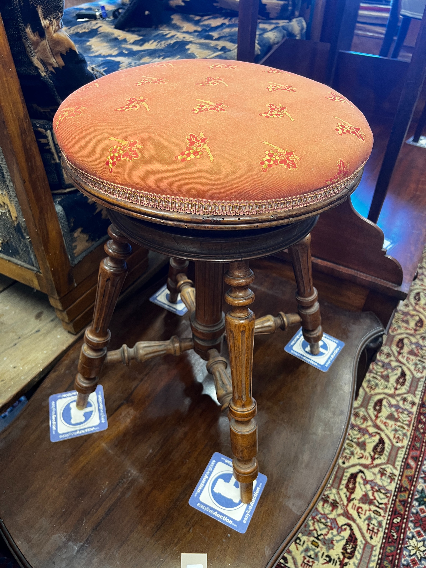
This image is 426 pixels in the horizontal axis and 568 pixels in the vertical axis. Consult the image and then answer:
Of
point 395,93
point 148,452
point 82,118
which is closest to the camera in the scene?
point 82,118

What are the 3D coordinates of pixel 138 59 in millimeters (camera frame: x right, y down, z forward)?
(-297, -890, 1583)

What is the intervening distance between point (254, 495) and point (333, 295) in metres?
0.64

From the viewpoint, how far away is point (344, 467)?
3.44 feet

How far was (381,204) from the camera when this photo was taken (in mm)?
1061

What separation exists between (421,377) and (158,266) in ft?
3.07

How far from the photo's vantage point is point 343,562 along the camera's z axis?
34.7 inches

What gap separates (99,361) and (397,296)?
2.56 ft

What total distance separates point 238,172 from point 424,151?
1620 millimetres

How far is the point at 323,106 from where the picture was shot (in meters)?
0.61

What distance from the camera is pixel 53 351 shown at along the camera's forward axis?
1048mm

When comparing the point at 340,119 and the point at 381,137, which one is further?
the point at 381,137

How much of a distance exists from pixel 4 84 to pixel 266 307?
84 centimetres

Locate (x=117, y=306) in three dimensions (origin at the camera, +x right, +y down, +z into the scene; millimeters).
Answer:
(-290, 69, 1219)

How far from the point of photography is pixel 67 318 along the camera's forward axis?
105 centimetres

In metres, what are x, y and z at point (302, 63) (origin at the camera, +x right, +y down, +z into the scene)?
(0.37, -0.90, 1.63)

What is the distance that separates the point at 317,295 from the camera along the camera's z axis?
1046 millimetres

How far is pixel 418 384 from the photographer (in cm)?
126

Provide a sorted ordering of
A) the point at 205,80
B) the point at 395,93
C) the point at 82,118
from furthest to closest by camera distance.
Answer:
the point at 395,93
the point at 205,80
the point at 82,118

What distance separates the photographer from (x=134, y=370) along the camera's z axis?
1.02m

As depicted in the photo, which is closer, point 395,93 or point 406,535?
point 406,535

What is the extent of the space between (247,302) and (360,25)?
3888 mm

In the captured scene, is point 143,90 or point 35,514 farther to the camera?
point 35,514
